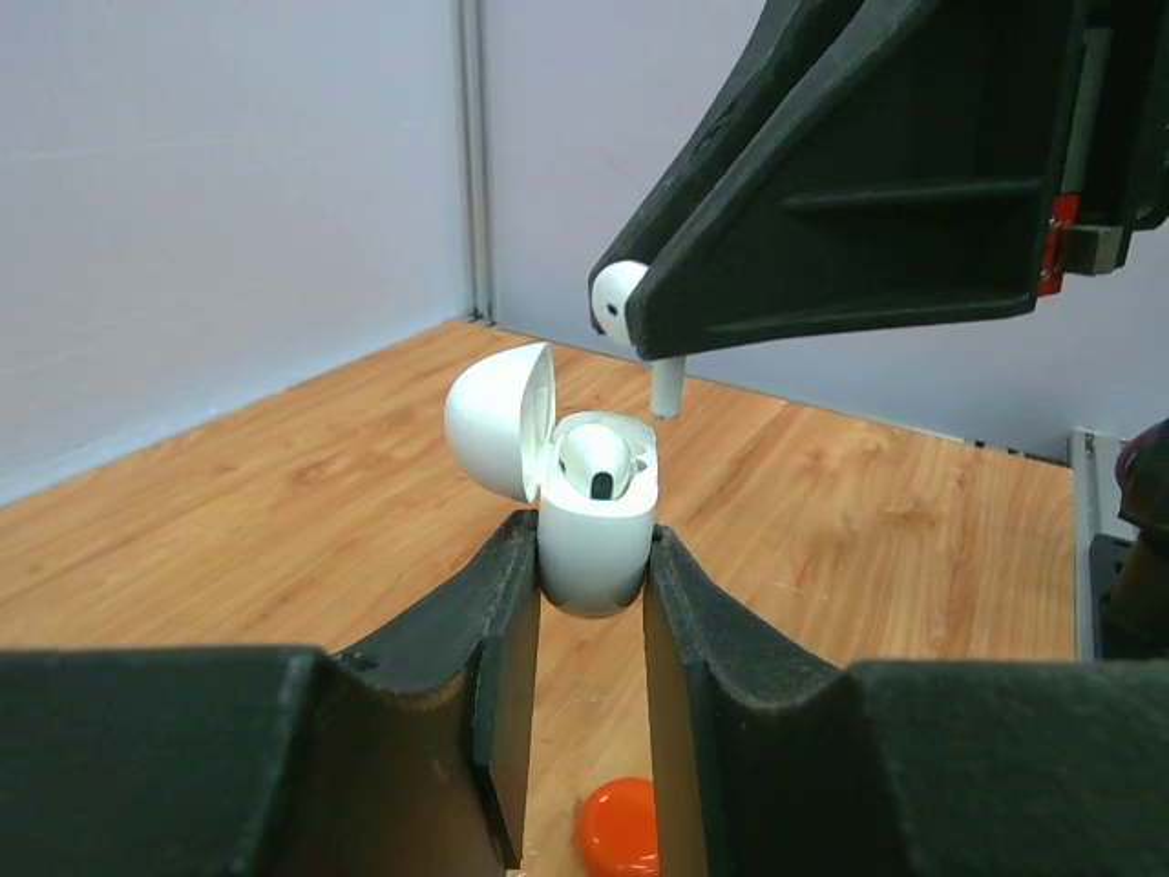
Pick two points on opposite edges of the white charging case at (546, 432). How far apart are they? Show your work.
True size ≈ 4.7 cm
Edges: (495, 355), (642, 577)
Size in the image = sqrt((642 - 495)^2 + (577 - 355)^2) = 266 px
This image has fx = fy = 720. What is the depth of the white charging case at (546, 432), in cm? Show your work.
Depth = focal length * true size / size in the image = 720 * 4.7 / 266 = 12.7 cm
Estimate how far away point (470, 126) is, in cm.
89.0
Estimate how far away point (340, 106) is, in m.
0.73
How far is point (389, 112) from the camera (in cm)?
79.1
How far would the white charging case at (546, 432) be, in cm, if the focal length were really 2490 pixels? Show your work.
Depth = focal length * true size / size in the image = 2490 * 4.7 / 266 = 44.0 cm
